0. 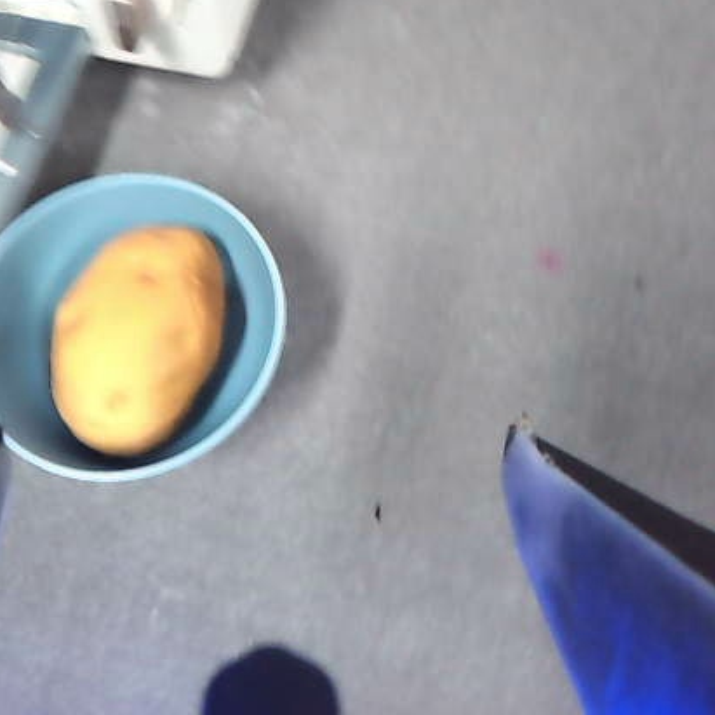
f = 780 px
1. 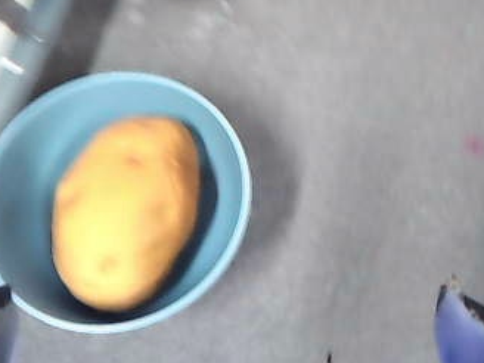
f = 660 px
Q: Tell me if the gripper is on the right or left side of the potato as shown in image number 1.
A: right
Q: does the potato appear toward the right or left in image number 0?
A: left
